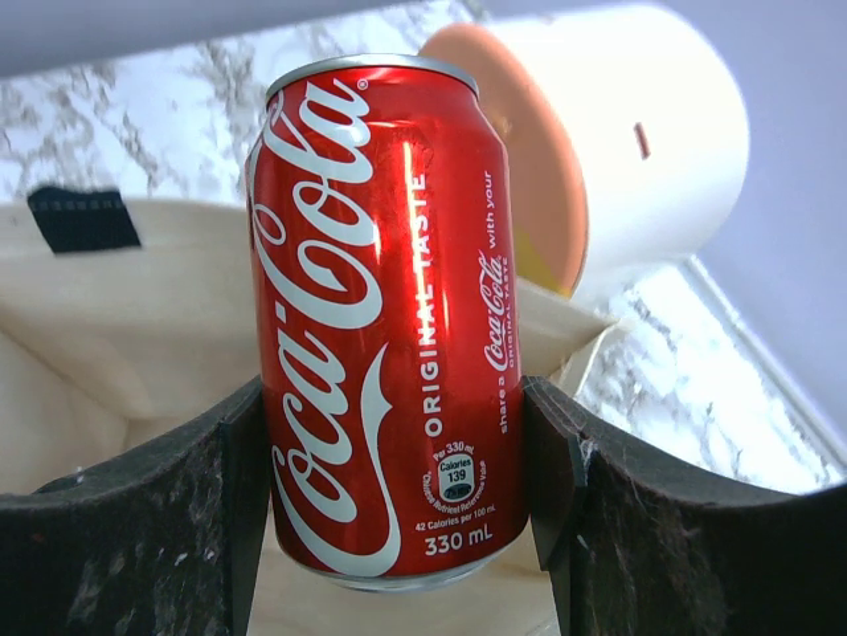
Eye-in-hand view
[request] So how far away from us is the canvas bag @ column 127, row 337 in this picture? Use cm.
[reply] Close to 29.7 centimetres.
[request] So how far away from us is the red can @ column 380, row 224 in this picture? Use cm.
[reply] Close to 10.0 centimetres.
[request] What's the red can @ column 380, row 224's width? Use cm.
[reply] Roughly 5.6 centimetres.
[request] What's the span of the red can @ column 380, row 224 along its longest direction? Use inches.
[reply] Roughly 4.3 inches at its longest.
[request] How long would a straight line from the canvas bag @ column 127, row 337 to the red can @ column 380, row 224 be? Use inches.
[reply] The distance is about 10.1 inches.
